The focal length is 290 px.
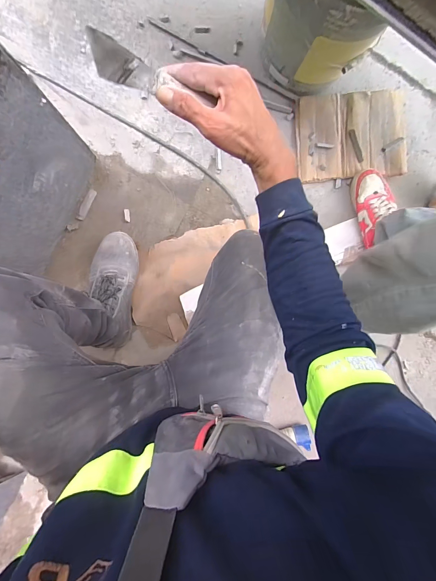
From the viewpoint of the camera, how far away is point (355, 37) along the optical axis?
22.72 inches

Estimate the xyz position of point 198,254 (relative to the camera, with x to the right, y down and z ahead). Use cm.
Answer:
(-5.3, -9.7, 77.4)

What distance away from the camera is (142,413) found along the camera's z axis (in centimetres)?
42.3

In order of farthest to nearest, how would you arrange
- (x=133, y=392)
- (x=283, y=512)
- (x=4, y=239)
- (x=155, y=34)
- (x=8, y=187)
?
(x=155, y=34), (x=4, y=239), (x=8, y=187), (x=133, y=392), (x=283, y=512)

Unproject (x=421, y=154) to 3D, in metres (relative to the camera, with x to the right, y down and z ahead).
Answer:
(0.612, -0.408, 0.874)

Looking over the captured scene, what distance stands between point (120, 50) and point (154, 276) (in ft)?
1.73

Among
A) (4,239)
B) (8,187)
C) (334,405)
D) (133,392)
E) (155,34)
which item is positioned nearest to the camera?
(334,405)

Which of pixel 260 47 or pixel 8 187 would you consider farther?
pixel 260 47

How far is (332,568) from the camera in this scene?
0.502 ft

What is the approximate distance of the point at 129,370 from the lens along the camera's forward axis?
436 millimetres

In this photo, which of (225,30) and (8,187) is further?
(225,30)

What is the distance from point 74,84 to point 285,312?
0.81 meters

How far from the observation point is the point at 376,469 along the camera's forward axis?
192 mm

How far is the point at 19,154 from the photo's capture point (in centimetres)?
47.8

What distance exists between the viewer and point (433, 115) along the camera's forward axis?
874mm

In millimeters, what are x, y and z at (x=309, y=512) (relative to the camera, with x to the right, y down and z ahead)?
(58, 141, 185)

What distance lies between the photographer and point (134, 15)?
2.458 feet

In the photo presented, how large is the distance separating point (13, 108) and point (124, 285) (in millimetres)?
381

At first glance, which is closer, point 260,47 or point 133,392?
point 133,392

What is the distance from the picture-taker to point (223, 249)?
563mm

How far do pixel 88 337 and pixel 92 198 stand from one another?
15.12 inches

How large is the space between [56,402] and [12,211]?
0.37 metres

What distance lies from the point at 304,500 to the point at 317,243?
248 mm
